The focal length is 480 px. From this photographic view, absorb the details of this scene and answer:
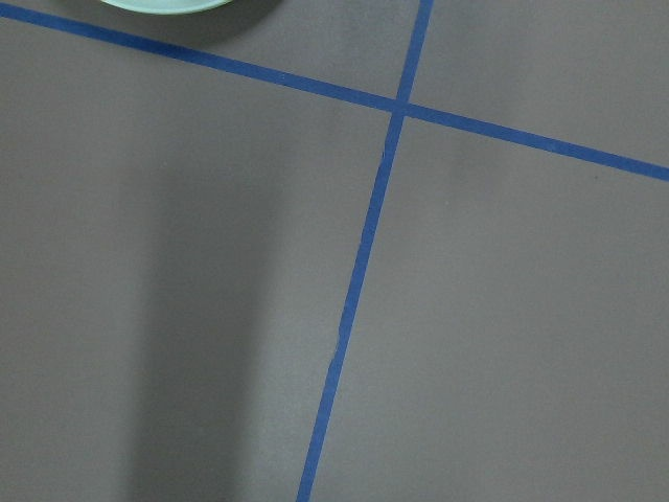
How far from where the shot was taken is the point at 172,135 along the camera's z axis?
0.378 meters

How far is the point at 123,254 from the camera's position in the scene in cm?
38.2

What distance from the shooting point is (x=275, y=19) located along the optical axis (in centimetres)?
37.5

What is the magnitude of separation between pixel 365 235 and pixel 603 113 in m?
0.214

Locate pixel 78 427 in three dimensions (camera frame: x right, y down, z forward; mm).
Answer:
(-206, 143, 388)

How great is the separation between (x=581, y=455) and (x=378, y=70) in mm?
355

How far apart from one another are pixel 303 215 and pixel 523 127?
0.619ft

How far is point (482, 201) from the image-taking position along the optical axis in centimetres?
38.6

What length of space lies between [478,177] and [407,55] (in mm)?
111

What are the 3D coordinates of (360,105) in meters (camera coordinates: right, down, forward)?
(0.020, -0.114, 0.380)

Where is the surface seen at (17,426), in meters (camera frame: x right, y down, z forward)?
(-0.256, 0.142, 0.386)

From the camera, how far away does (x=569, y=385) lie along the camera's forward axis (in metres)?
0.395

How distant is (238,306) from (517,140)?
10.20 inches

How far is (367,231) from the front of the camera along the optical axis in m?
0.386

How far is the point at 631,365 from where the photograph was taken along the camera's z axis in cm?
39.6

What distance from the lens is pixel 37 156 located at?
14.81 inches

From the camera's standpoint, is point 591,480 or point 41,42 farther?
point 591,480

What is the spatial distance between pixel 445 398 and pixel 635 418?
0.522 feet

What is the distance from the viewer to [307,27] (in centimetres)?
37.6
